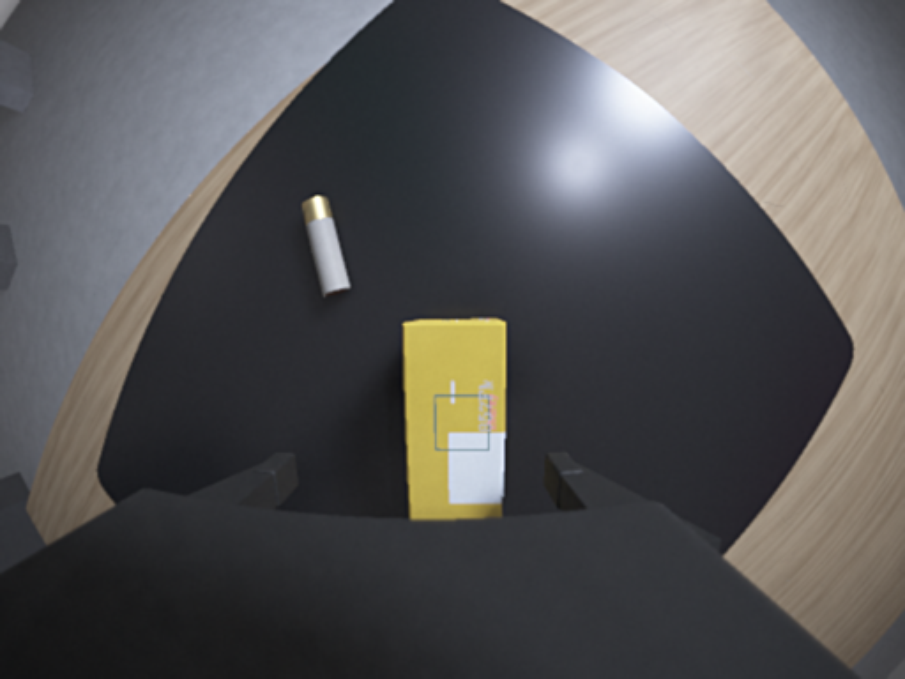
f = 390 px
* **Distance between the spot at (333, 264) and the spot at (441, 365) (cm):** 8
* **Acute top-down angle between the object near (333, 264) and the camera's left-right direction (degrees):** 74
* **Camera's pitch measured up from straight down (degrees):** 5
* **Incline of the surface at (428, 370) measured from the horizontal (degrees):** 0
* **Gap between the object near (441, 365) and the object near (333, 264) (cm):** 4
